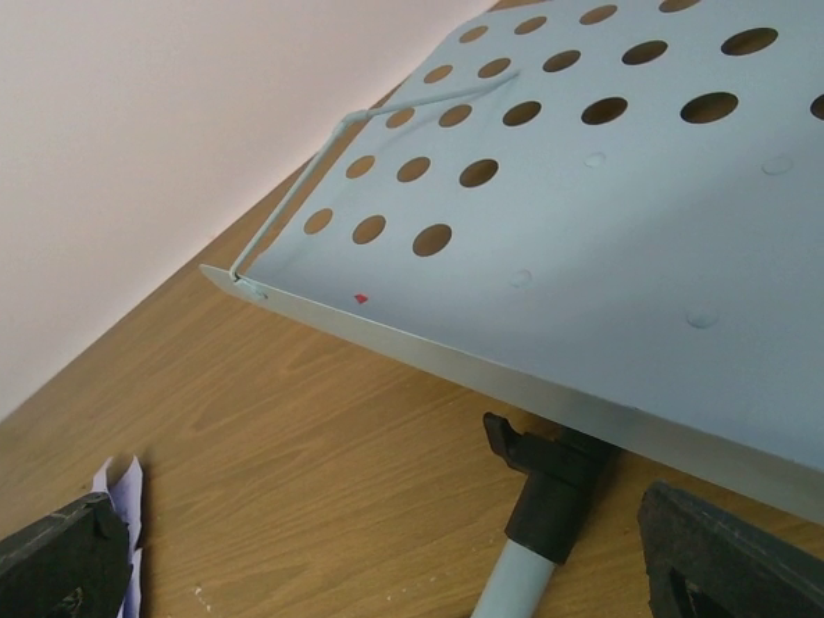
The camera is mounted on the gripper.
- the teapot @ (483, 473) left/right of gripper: Not in this picture
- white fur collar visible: No
